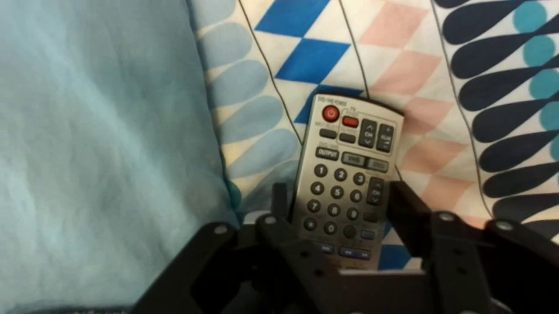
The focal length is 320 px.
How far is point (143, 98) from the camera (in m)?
0.120
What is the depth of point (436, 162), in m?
0.178
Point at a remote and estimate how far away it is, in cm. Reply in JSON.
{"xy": [354, 127], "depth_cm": 15.5}
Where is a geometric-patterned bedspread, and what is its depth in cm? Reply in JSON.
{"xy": [453, 59], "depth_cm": 16.8}
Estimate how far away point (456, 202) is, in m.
0.182
